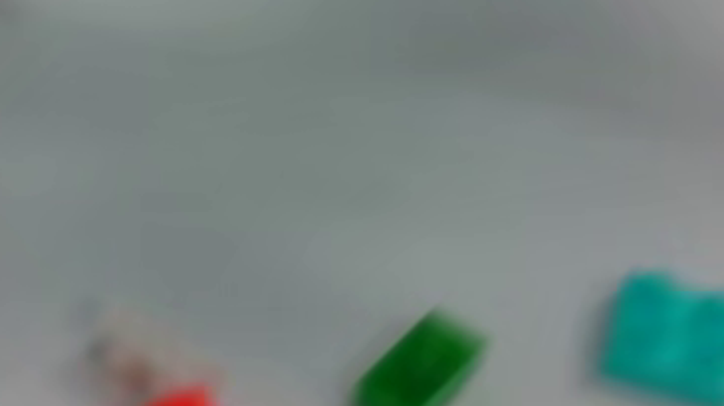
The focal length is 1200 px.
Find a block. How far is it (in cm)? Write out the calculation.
Location: (413, 381)
Opposite edges: (387, 350), (448, 400)
Size in the image = √((448 − 387)² + (400 − 350)²) = 79 px
Real size ≈ 1.8 cm
Depth = focal length × real size ÷ size in the image = 1200 × 1.8 ÷ 79 = 27.3 cm
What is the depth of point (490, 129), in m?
0.375
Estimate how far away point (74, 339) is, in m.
0.304
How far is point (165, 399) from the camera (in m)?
0.273
